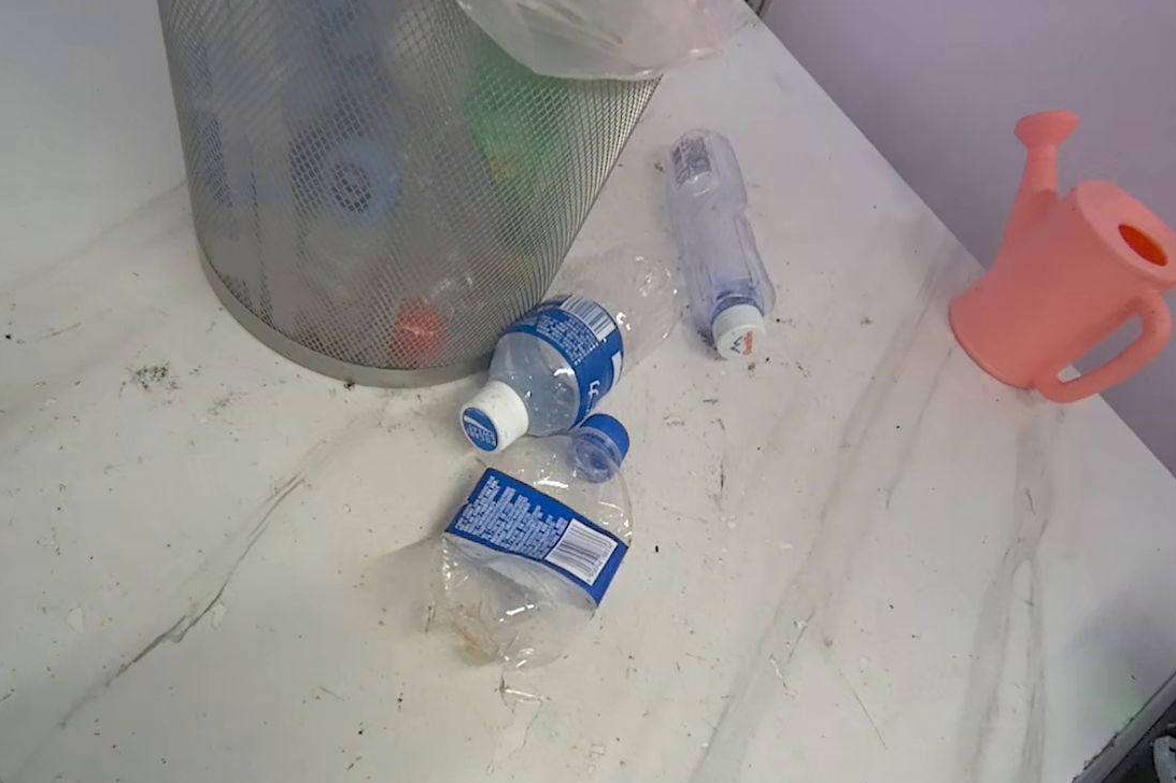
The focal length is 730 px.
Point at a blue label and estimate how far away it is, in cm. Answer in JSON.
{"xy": [514, 521], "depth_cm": 36.2}
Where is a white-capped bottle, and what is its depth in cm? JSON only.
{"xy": [557, 359], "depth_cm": 37.8}
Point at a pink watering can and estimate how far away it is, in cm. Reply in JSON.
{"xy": [1088, 265], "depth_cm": 51.3}
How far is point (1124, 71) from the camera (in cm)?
61.0
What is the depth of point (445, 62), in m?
0.25
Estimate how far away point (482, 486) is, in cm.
37.2
